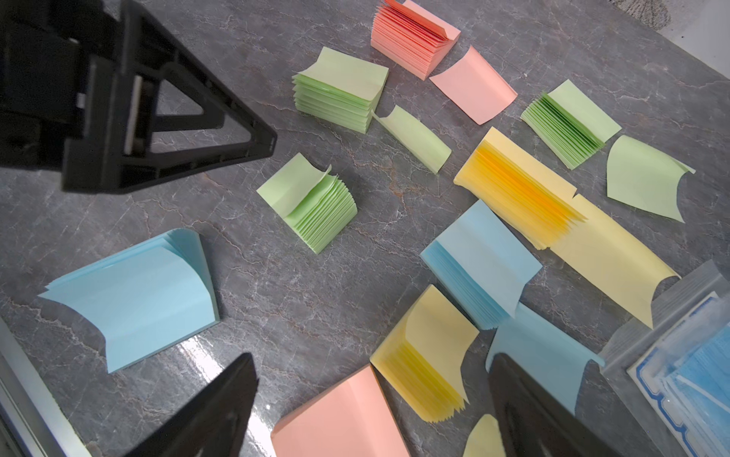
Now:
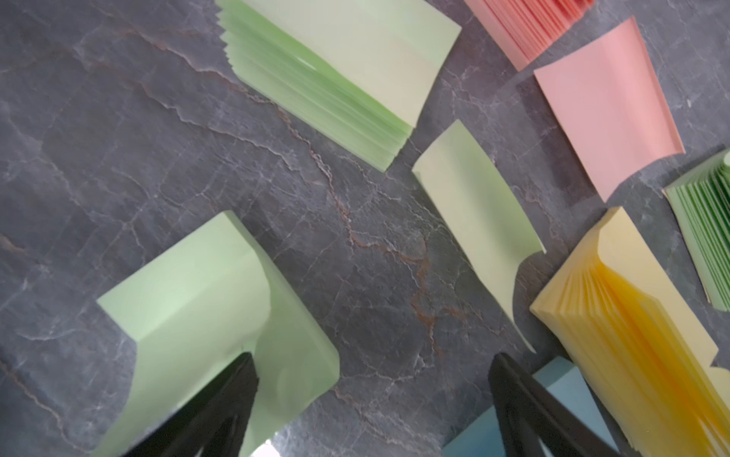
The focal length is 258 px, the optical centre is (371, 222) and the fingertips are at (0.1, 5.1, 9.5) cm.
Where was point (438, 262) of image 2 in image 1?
[400, 168]
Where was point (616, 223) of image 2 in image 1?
[488, 133]
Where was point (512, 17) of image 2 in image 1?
[410, 58]
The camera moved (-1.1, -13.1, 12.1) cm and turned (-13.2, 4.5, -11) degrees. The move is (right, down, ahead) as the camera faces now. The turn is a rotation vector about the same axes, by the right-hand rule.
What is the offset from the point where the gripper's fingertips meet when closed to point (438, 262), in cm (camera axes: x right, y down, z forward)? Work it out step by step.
In image 1: (400, 168)
Lens distortion: small
Corrected for the turn = (400, 168) rotated by (13.2, -4.5, 11) degrees = (397, 108)
Disparity in y = 108 − 262 = -154 px
Pixels from centre = 108 − 222 = -114 px
Depth = (focal length × move down − pixels from centre × move ahead) / disparity = (258 × (-13.1) − (-114) × 12.1) / (-154) = (-3379.8 − (-1379.4)) / (-154) = -2000.4 / (-154) = 13.0 cm
Right of the camera = (x − centre x) × depth / focal length = (438 − 371) × 13.0 / 258 = 3.4 cm
Down from the camera = (y − centre y) × depth / focal length = (262 − 222) × 13.0 / 258 = 2.0 cm
From the fingertips = (right, down, depth) − fingertips = (3.4, 2.0, 13.0) − (0.1, 5.1, 9.5) = (3.3, -3.1, 3.5) cm
Between the fingers? no
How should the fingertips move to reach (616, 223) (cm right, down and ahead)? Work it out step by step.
In image 1: (488, 133)
Lens distortion: small, but non-square pixels can throw off triangulation
Estimated depth ≈ 14.4 cm
Right of the camera = (x − centre x) × depth / focal length = (616 − 371) × 14.4 / 258 = 13.7 cm
Down from the camera = (y − centre y) × depth / focal length = (223 − 222) × 14.4 / 258 = 0.1 cm
From the fingertips = (right, down, depth) − fingertips = (13.7, 0.1, 14.4) − (0.1, 5.1, 9.5) = (13.6, -5.0, 4.9) cm
Between the fingers? no
